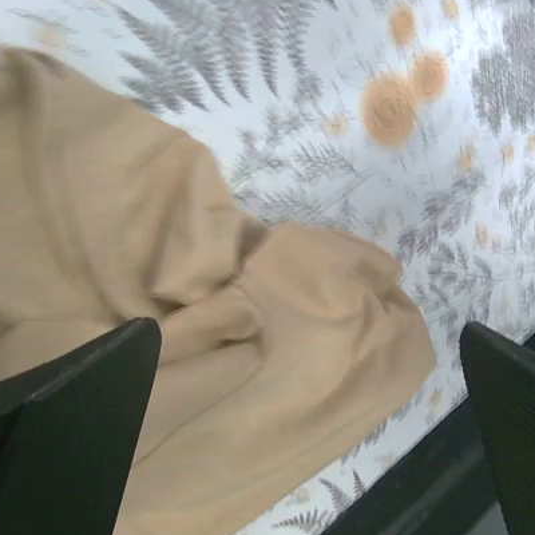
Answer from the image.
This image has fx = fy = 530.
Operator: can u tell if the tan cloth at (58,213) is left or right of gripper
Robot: Left.
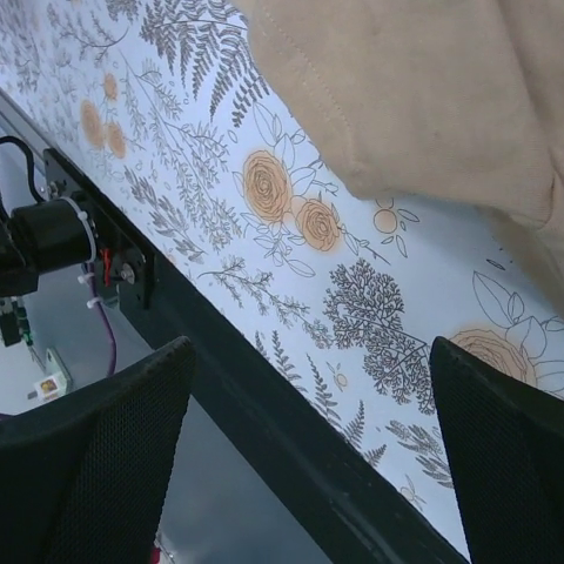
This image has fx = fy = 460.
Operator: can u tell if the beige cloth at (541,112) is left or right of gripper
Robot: Right.
